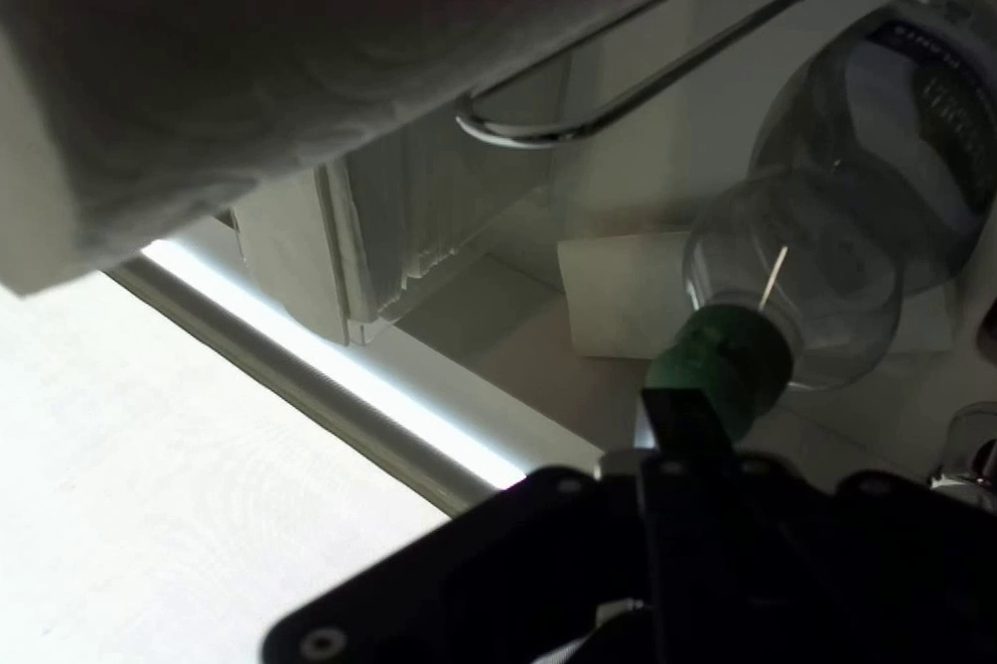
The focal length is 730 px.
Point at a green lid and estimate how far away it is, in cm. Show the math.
Pixel: (728, 358)
Edge pixels: (678, 334), (777, 399)
Apparent size = sqrt((777 - 678)**2 + (399 - 334)**2) = 118 px
Real size ~ 2.9 cm
Distance from the camera = focal length * real size / apparent size = 730 * 2.9 / 118 = 17.9 cm
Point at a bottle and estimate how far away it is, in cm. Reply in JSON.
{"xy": [843, 229], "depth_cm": 19.8}
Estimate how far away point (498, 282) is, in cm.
55.8
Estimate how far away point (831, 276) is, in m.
0.191
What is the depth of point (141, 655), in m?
0.475
